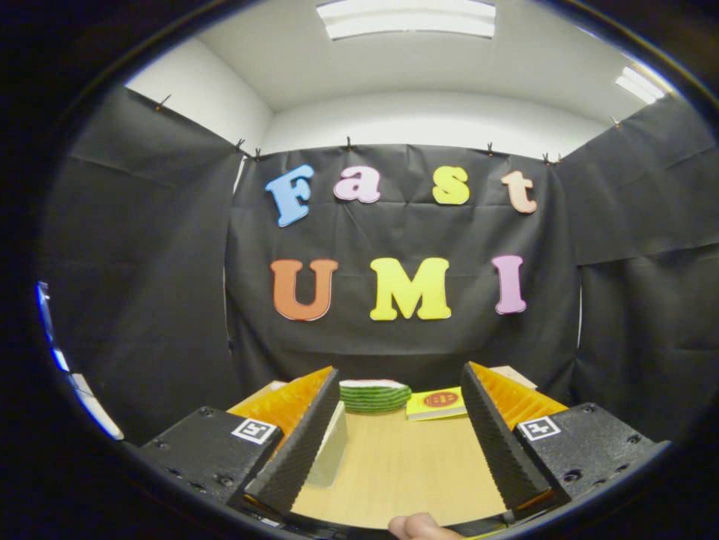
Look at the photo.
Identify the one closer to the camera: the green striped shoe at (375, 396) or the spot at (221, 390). the green striped shoe at (375, 396)
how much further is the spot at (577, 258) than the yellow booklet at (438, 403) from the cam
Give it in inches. about 6.6in
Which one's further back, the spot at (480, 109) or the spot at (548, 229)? the spot at (480, 109)
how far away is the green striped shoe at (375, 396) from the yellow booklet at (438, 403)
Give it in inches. about 9.4in
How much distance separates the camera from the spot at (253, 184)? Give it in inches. about 48.7in
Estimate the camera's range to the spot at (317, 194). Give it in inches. about 46.5in
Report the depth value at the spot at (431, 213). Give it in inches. about 42.7in
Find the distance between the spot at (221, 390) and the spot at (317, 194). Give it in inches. about 49.8in
